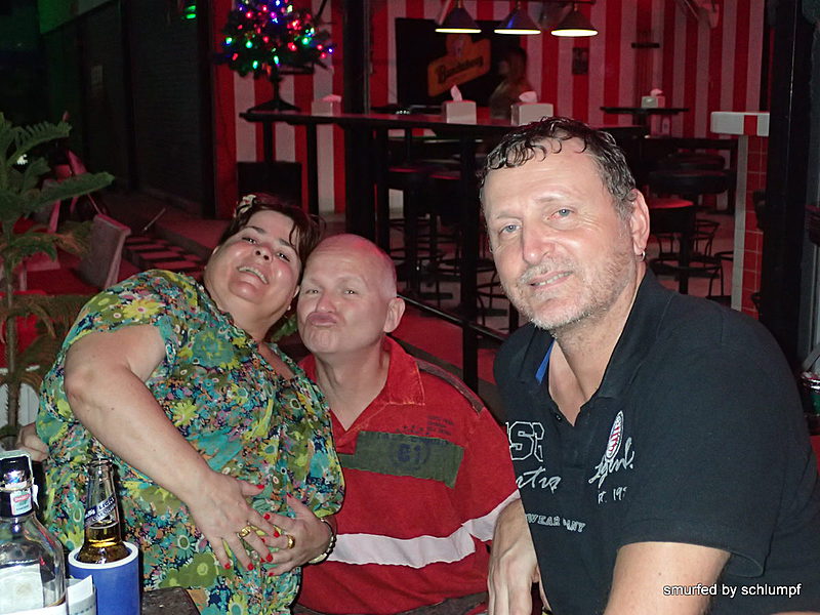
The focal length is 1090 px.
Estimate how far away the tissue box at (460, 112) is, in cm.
433.0
